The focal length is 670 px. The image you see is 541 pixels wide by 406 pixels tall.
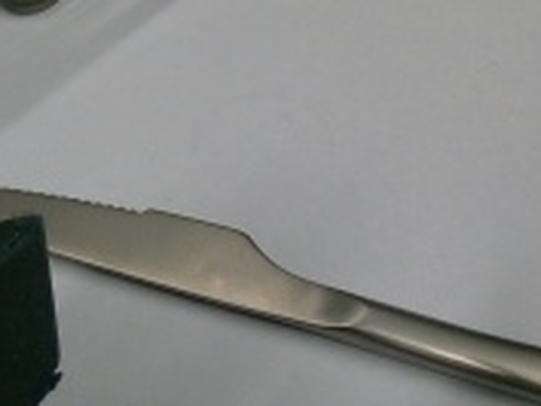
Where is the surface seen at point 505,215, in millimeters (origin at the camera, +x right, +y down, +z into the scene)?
(63, 3, 175)

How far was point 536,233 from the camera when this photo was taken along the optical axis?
17.1 centimetres

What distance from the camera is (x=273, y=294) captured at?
156 mm

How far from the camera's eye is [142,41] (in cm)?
21.7

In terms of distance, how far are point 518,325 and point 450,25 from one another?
0.380ft

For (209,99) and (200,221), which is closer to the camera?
(200,221)

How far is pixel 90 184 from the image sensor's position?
0.179m

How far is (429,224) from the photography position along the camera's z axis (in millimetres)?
172

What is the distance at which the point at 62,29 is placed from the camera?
22.0 centimetres

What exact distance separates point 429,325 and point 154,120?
0.098 metres

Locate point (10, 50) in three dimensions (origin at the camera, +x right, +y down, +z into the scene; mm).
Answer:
(-81, -48, 212)

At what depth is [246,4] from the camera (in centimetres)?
23.0

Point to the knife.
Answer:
(282, 288)

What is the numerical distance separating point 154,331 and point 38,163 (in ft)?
0.205

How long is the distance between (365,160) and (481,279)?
4.7 cm

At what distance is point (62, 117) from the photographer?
19.5cm

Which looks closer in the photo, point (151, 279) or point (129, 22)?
point (151, 279)

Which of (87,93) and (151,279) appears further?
(87,93)
